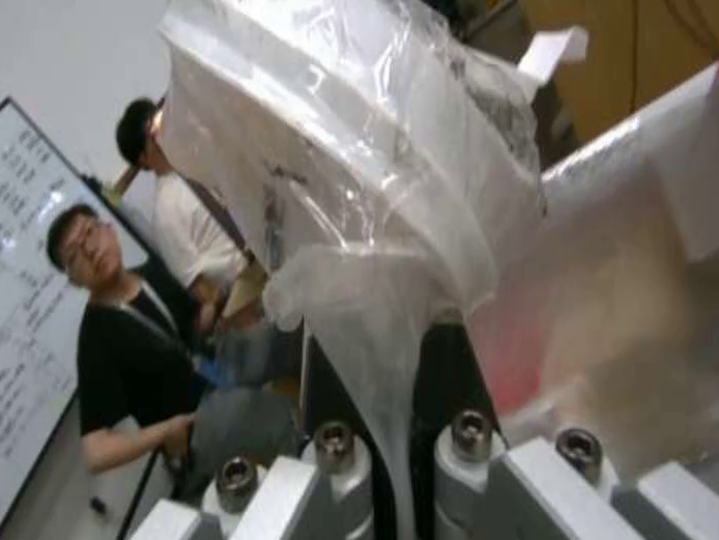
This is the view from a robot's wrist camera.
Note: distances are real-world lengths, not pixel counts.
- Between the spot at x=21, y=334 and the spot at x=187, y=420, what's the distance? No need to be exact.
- 3ft
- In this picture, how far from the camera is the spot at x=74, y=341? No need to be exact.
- 7ft
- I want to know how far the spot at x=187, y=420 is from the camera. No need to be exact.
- 6ft
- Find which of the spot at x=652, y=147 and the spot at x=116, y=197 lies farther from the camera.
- the spot at x=116, y=197
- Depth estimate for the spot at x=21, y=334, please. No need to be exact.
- 7ft
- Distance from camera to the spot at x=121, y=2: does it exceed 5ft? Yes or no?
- yes
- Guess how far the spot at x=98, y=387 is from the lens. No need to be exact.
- 5ft
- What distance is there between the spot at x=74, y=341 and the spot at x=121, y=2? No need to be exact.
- 5ft
